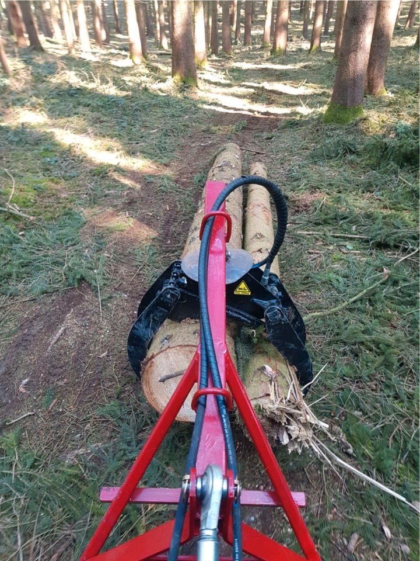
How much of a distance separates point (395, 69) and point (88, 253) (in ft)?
42.2

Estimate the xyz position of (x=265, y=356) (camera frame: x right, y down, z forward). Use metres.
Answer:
(0.38, 0.52, 2.46)

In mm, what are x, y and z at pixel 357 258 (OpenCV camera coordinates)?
(1670, -255, 4082)

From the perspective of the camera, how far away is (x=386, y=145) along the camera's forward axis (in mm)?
5758

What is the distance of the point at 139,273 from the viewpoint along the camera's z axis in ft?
13.8

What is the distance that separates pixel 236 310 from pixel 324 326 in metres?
1.26

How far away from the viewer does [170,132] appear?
861cm

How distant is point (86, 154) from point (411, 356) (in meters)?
6.70

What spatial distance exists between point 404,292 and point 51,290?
365 cm

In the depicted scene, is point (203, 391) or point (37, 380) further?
point (37, 380)

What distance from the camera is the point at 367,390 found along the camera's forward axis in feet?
9.03

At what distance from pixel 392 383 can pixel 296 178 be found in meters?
4.17

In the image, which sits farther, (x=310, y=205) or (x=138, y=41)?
(x=138, y=41)

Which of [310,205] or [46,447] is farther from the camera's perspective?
[310,205]

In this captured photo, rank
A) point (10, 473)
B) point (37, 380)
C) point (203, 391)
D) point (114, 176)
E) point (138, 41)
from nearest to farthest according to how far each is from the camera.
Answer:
point (203, 391) → point (10, 473) → point (37, 380) → point (114, 176) → point (138, 41)

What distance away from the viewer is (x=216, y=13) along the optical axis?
19.4m

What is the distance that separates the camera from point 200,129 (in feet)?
29.5

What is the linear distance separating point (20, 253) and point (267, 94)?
1041cm

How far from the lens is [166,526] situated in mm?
1609

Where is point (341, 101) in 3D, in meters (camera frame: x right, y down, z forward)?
(2.67, -3.64, 7.32)

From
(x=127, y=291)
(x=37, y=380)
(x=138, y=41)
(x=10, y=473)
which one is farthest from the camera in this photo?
(x=138, y=41)

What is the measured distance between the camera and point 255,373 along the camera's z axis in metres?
2.35

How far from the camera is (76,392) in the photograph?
9.57 ft
